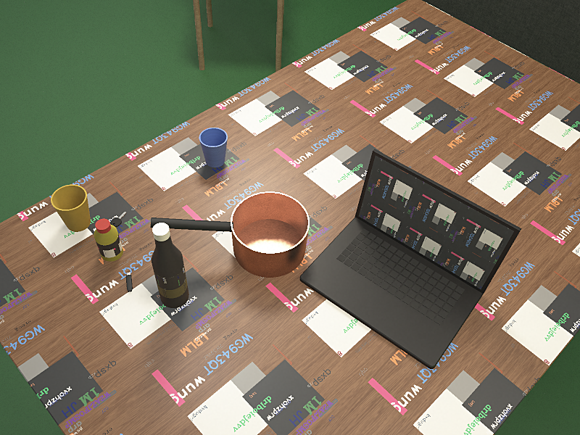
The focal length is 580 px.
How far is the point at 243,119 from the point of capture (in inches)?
62.75

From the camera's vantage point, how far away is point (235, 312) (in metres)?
1.21

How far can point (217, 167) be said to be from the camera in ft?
4.84

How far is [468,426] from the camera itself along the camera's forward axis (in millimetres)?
1084

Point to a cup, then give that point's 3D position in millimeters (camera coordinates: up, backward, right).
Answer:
(72,200), at (39, -1326, -497)

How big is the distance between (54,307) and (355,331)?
0.63 meters

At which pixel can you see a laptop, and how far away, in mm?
(412, 259), 1304 mm

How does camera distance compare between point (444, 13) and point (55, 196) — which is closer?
point (55, 196)

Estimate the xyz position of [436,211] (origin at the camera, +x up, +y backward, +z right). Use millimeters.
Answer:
(13, -1211, 306)

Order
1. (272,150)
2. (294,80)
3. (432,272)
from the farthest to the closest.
1. (294,80)
2. (272,150)
3. (432,272)

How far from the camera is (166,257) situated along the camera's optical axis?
1092 millimetres

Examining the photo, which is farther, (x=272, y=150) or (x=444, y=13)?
(x=444, y=13)

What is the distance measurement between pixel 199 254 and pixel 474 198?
27.16 inches

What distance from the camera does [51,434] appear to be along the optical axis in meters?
1.75

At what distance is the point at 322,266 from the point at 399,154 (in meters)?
0.43

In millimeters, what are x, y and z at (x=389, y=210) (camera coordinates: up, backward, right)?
(15, -1294, 222)

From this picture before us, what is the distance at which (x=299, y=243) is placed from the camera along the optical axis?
3.995 ft

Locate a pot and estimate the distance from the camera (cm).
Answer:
(260, 232), 134.5 cm

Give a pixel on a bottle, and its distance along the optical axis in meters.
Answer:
[108, 241], 1.228 meters

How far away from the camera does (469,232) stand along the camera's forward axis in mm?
1187

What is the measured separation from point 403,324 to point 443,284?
0.14 m
